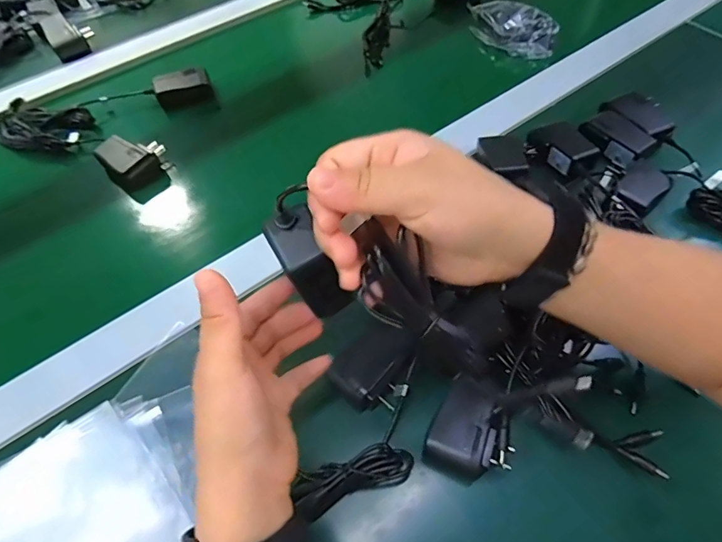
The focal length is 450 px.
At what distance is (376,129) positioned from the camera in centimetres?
90.9

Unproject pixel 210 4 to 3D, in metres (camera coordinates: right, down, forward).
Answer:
(-0.271, -0.481, 0.794)

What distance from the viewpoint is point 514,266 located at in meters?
0.22

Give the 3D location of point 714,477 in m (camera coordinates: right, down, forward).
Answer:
(0.241, 0.140, 0.310)

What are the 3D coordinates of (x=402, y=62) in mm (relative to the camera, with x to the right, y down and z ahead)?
(76, -385, 815)

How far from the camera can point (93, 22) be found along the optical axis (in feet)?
2.47

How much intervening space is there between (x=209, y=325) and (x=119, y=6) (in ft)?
2.52

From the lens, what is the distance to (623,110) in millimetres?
503

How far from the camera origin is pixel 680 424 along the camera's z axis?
333 millimetres

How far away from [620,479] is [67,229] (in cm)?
115.4

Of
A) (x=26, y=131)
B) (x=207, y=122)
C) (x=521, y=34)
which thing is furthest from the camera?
(x=207, y=122)

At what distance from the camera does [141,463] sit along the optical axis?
35.1cm

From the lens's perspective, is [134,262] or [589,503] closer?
[589,503]

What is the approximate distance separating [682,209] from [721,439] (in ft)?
0.78

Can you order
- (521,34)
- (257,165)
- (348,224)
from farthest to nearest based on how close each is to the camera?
(257,165) → (521,34) → (348,224)

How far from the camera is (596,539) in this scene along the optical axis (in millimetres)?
335

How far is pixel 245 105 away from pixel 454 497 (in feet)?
2.36

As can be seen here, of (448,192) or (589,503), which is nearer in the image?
(448,192)

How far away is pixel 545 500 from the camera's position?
35.3 centimetres

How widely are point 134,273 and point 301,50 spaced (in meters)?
0.72

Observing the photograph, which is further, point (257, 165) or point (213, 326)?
point (257, 165)

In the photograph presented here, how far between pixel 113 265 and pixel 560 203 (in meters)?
1.05

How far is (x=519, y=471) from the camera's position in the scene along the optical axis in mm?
364
